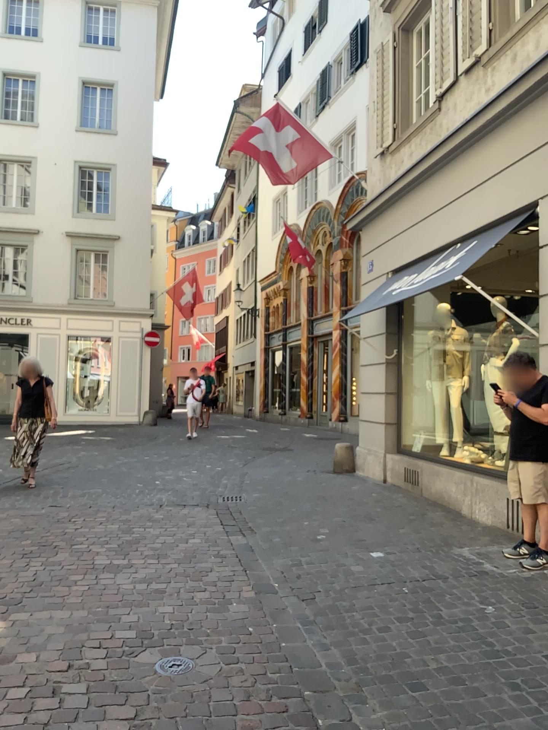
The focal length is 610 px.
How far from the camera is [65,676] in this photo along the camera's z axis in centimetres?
272

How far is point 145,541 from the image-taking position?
4875 millimetres

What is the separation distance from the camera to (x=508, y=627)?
3.34m

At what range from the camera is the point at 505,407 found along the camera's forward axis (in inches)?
186

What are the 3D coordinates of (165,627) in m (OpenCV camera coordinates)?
(-0.58, 1.41, 3.27)

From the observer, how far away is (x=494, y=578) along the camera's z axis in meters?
4.08

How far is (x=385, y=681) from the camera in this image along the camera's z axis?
2.79 meters

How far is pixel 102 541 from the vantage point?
483cm

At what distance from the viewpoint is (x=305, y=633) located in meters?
3.31

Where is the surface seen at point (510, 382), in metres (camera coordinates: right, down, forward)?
(1.77, 0.14, 4.61)

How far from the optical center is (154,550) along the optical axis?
183 inches

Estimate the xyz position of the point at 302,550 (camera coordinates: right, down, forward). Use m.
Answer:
(0.21, 1.46, 4.79)

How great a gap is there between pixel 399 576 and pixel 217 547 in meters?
1.45

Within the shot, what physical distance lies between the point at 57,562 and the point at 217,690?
2.09m
